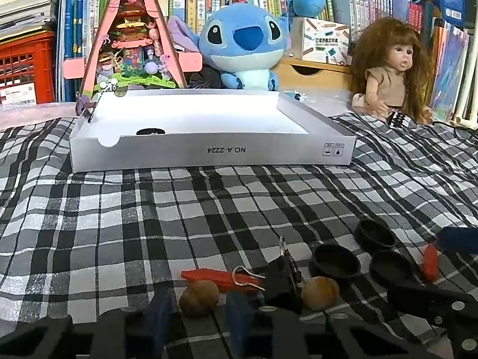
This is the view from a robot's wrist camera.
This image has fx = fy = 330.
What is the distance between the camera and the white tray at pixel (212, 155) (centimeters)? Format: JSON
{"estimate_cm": 30.5}
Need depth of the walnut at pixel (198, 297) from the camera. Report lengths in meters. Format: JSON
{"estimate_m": 0.166}
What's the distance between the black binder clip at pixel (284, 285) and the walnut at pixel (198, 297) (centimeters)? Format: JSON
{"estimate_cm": 4.7}
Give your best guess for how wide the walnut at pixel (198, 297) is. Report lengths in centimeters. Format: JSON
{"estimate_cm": 2.1}
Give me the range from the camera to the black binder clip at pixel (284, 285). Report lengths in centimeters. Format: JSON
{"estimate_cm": 17.0}
